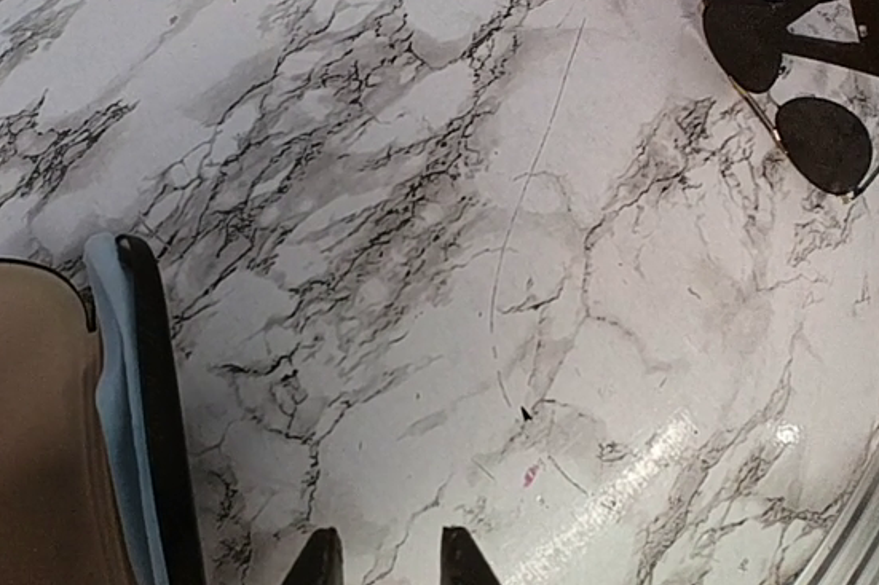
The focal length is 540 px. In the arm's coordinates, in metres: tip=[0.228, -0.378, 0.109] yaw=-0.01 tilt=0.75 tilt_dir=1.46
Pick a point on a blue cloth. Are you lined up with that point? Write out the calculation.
Blue cloth: at (118, 391)
Where the gripper would land if lowered straight down: (368, 498)
Offset right in the picture ≈ -0.082 m
Offset up in the picture ≈ 0.034 m
Picture right, in the arm's axes = (cos(yaw), sin(yaw)) = (cos(-0.01), sin(-0.01)) = (1.000, -0.010)
Picture up, in the arm's axes = (-sin(yaw), cos(yaw)) = (0.010, 1.000)
Move = offset right × picture right + offset up × picture up = -0.082 × (1.000, -0.010) + 0.034 × (0.010, 1.000) = (-0.082, 0.035) m
Goal = tip + move = (0.228, -0.378) + (-0.082, 0.035) = (0.146, -0.343) m
Length of the move = √((-0.082)² + 0.035²) = 0.089 m
Lined up (within 0.02 m)? 0.089 ≥ 0.02, so no
